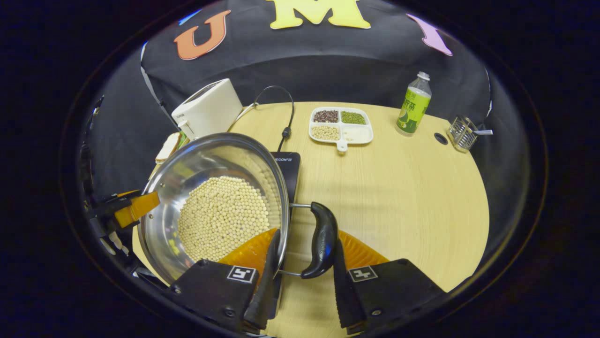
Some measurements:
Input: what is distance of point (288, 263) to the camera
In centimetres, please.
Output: 19.3cm
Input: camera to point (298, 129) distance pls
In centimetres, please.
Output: 37.4cm
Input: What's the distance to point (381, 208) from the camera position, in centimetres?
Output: 23.4cm
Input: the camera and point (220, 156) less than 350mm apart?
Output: Yes
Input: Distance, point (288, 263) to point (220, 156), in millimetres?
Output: 223mm
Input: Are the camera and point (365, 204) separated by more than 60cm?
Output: No
